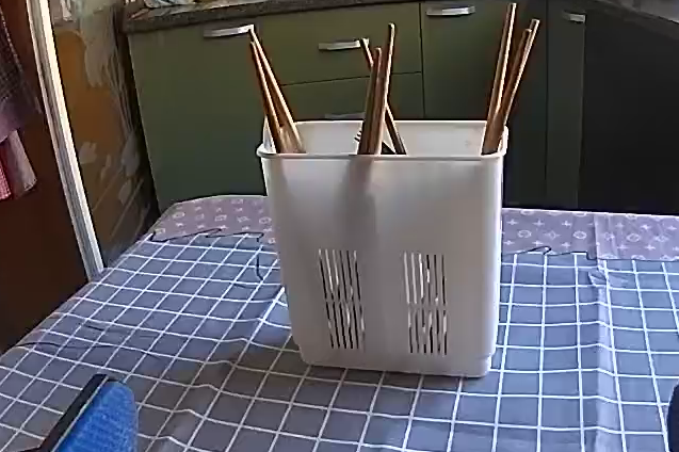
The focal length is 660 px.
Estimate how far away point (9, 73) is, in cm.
122.9
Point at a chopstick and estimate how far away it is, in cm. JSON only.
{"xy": [497, 128], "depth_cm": 38.2}
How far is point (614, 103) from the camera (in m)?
1.554
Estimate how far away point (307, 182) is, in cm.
37.4
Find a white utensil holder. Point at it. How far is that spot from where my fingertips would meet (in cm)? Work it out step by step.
Where the fingertips would meet: pixel (399, 385), depth ≈ 12.9 cm
White utensil holder: pixel (385, 243), depth ≈ 38.2 cm
Ahead = object depth - fingertip depth = 38.2 - 12.9 = 25.3 cm
Right of the fingertips ≈ -0.6 cm
Down from the fingertips ≈ -1.4 cm
Distance = √(ahead² + right² + down²) = √(25.3² + (-0.6)² + (-1.4)²) = 25.3 cm
